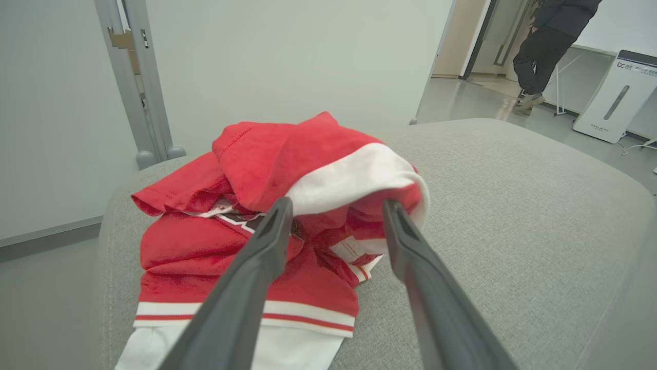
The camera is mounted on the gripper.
Identify the one closer to the camera: the clothing at (198, 241) or the spot at pixel (477, 232). The clothing at (198, 241).
Identify the one closer to the camera: the spot at pixel (574, 117) or the spot at pixel (461, 183). The spot at pixel (461, 183).
Identify the one closer to the camera: the spot at pixel (604, 293) or the spot at pixel (536, 112). The spot at pixel (604, 293).
Identify the one closer to the camera: the spot at pixel (474, 94) or the spot at pixel (388, 317). The spot at pixel (388, 317).
Estimate the distance that separates the clothing at (198, 241) and the spot at pixel (574, 117). 3.390 meters.
